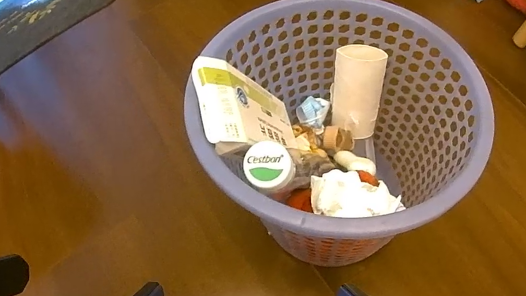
the basket at pixel (434,126) or the white tissue at pixel (339,194) nearer to camera
(1) the white tissue
(2) the basket

1

Jaw opening for the white paper roll at pixel (359,65)?
(1) 3.2 centimetres
(2) 5.1 centimetres

2

Need depth of the white paper roll at pixel (359,65) from the camera.
(1) 35.5 centimetres
(2) 16.1 centimetres

1

